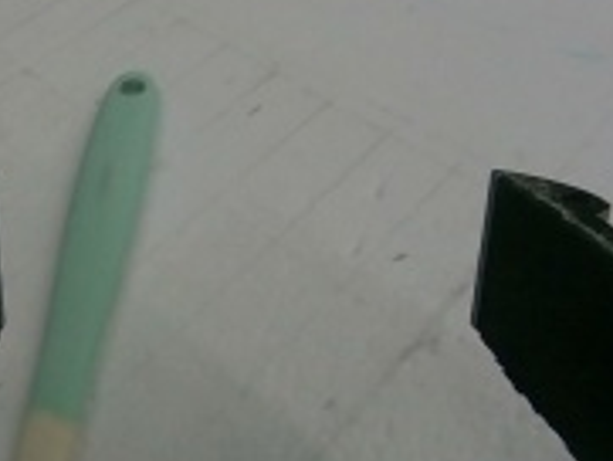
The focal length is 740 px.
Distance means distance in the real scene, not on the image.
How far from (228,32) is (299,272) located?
9.3 centimetres

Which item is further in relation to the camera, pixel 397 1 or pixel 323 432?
pixel 397 1

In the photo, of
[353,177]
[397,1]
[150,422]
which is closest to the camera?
[150,422]

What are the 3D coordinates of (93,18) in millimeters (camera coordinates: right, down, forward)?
(-70, -70, 231)

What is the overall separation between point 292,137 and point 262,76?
2.6 centimetres

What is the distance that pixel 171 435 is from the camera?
0.149 metres

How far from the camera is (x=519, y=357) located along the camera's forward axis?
0.336ft

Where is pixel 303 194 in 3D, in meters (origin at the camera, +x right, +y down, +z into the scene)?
(-0.002, -0.009, 0.191)

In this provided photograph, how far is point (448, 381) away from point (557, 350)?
0.229 ft

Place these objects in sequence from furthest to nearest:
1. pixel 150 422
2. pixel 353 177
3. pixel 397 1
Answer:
pixel 397 1
pixel 353 177
pixel 150 422

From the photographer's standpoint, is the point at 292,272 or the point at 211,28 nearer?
the point at 292,272

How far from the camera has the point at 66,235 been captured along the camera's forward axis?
0.173 m

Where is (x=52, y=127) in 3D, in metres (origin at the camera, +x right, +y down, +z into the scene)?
(-0.072, -0.029, 0.200)

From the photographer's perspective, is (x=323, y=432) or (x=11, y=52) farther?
(x=11, y=52)

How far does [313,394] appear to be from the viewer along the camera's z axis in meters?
0.158

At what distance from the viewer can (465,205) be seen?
0.634ft

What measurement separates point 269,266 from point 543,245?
8.9 centimetres

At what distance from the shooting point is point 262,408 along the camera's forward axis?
0.155 meters

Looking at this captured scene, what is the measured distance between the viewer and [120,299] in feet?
0.549

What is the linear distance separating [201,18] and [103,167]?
7.7 cm

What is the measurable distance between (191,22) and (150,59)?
2.2 cm

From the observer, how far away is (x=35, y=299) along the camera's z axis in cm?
16.6

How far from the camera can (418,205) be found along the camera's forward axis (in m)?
0.192
